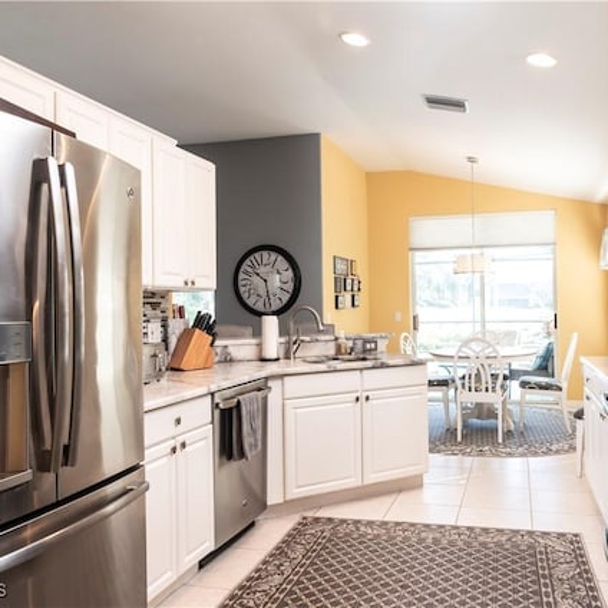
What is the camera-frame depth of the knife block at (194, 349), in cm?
330.5
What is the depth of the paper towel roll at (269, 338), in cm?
383.2
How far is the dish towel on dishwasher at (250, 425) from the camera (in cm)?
292.6
